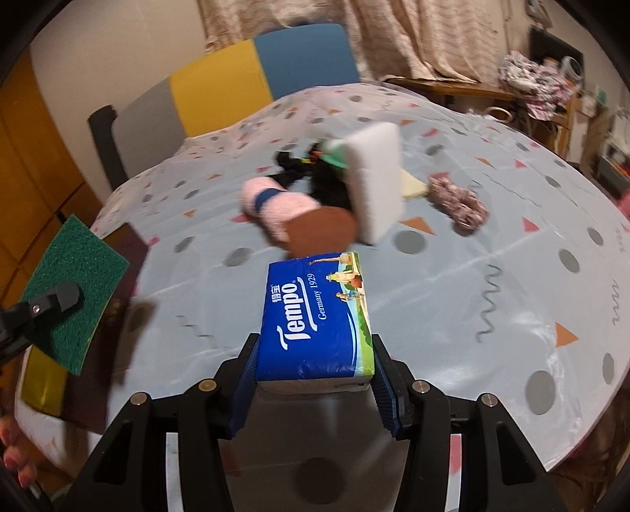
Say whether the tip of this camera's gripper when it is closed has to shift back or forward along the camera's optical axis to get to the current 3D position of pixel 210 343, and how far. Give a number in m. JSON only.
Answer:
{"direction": "forward", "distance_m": 0.047}

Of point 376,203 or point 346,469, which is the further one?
point 376,203

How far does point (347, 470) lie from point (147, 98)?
1.257 metres

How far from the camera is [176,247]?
277mm

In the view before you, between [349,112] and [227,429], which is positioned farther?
[349,112]

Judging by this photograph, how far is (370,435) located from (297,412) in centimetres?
4.6

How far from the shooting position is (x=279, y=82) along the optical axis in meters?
0.708

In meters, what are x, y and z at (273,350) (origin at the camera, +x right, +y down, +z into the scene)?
(-0.017, 0.033, 0.101)

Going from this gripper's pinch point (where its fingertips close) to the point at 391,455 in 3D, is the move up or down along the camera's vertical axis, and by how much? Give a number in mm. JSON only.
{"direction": "down", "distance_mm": 64}

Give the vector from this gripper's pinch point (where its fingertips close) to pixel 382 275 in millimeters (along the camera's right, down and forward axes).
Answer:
(53, -36, 56)

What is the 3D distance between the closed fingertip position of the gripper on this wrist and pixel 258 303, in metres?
0.081

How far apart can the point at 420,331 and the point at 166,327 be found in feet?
0.707

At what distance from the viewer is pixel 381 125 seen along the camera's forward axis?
6.22 inches

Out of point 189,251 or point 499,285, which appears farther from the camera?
point 189,251

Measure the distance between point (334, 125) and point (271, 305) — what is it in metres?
0.415

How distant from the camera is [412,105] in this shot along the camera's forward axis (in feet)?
1.339

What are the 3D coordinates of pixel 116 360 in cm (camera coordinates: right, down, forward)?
(-20.7, 9.0, 18.0)

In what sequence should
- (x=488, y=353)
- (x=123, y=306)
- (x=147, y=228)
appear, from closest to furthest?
(x=488, y=353), (x=123, y=306), (x=147, y=228)

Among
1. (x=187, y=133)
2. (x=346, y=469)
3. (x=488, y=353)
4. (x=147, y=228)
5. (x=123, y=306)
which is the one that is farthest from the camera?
(x=187, y=133)

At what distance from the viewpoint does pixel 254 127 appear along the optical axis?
0.642 m

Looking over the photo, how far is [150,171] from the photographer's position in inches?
24.39

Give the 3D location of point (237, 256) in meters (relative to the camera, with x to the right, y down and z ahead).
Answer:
(-0.077, -0.019, 0.238)

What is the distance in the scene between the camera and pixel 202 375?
0.158 metres

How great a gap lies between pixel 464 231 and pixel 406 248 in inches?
2.52

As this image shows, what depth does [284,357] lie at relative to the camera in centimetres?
9.8

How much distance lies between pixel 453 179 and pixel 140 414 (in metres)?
0.325

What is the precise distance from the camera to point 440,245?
0.190 metres
